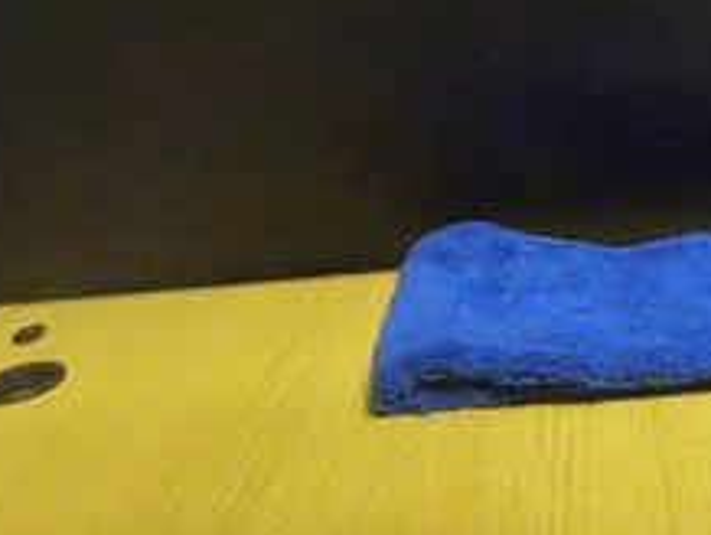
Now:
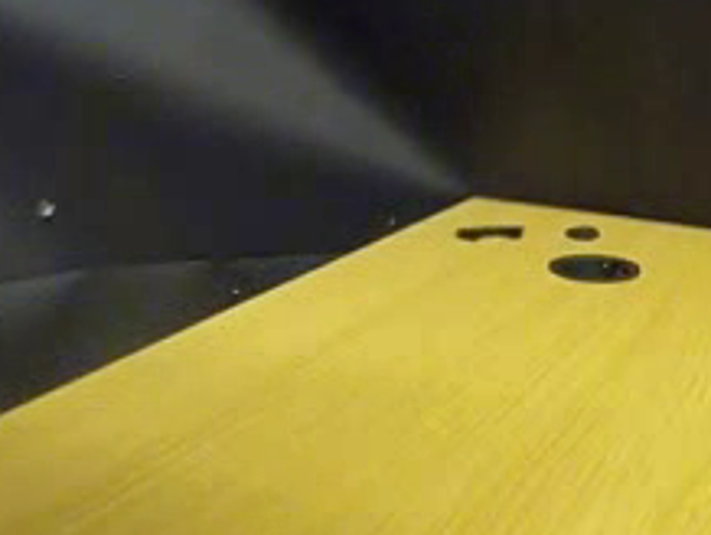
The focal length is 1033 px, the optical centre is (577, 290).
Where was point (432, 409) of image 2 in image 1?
out of view
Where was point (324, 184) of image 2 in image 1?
out of view
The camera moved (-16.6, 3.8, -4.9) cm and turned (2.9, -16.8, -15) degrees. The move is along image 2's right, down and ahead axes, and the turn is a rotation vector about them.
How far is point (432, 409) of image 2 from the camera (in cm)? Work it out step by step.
Same point in image 1: out of view, so can't triangulate
Estimated depth ≈ 40.4 cm
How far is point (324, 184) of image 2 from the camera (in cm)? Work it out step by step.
Same point in image 1: out of view, so can't triangulate
Estimated depth ≈ 73.0 cm
